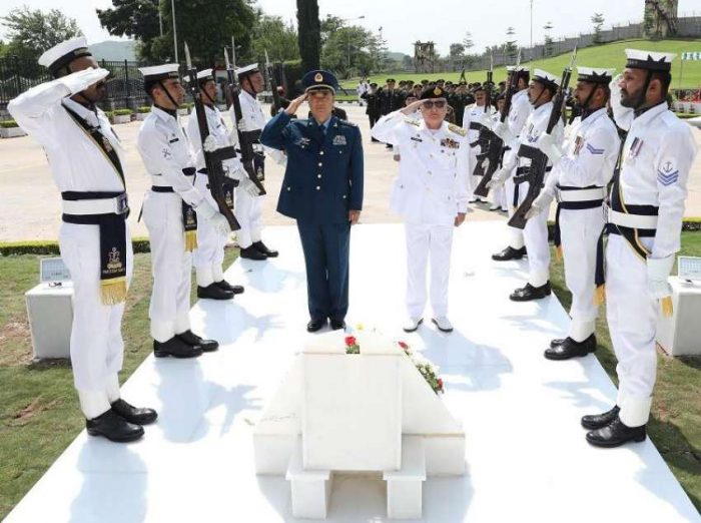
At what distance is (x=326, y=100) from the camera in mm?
5203

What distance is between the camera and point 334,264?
5.62 m

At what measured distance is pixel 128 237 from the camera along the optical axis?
4070 millimetres

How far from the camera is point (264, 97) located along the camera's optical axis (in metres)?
37.1

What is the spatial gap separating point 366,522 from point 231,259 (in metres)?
5.20

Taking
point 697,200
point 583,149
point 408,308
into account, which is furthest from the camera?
point 697,200

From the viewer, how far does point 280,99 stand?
24.6 feet

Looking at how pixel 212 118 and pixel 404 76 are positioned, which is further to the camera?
pixel 404 76

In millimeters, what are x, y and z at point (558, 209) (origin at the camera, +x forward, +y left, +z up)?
(5137, -1542, 383)

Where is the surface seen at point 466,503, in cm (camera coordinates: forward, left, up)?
(340, -57, -119)

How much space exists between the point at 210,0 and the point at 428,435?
4859cm

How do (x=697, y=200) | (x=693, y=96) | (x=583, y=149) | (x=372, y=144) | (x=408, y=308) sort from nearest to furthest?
(x=583, y=149)
(x=408, y=308)
(x=697, y=200)
(x=372, y=144)
(x=693, y=96)

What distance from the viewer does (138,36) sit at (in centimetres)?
5719

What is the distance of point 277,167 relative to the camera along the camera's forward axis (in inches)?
603

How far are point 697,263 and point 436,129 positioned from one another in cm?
220

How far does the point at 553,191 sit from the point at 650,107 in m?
1.79

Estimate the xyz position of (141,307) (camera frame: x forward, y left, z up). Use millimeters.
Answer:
(6562, 1980, -432)

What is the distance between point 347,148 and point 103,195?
2.10 m

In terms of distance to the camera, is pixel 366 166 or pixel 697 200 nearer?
pixel 697 200

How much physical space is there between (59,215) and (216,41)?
132ft

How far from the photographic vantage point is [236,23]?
48.0m

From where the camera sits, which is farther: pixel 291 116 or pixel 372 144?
pixel 372 144

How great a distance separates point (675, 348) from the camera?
202 inches
